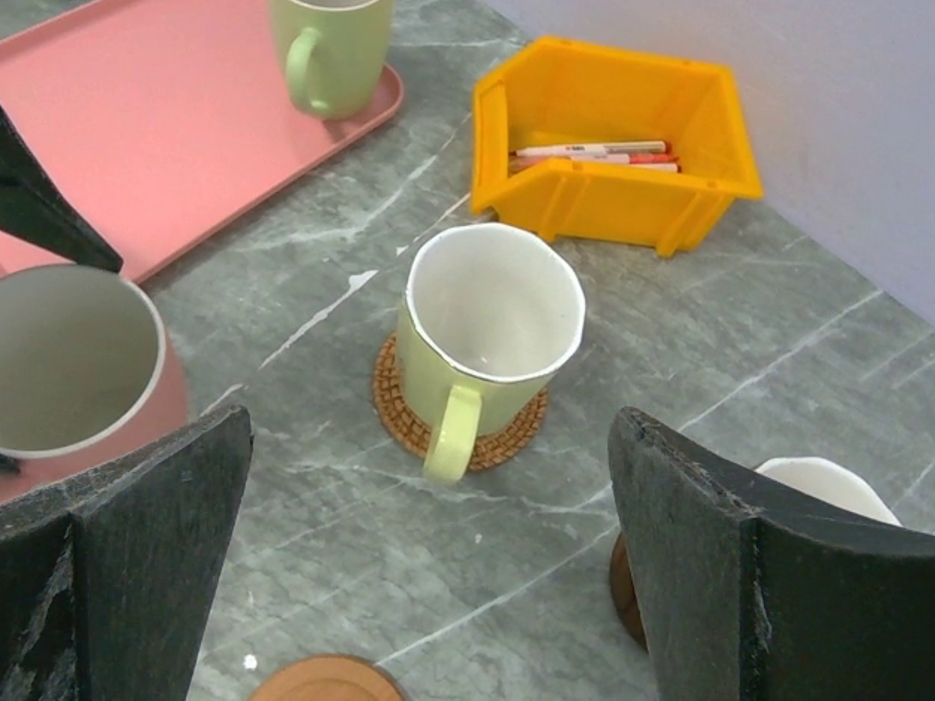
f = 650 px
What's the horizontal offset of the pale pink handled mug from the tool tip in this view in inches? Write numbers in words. Left by seven inches
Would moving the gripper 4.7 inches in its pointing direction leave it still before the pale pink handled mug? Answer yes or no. No
